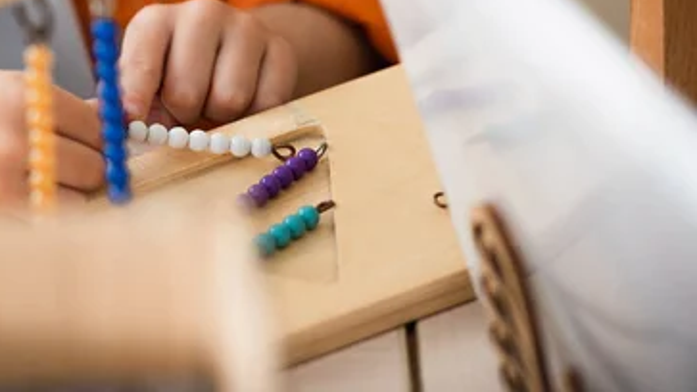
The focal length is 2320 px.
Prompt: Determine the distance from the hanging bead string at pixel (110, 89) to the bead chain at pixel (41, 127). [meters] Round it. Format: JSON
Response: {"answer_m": 0.04}

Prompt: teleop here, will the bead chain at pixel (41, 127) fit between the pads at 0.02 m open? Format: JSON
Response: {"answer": true}

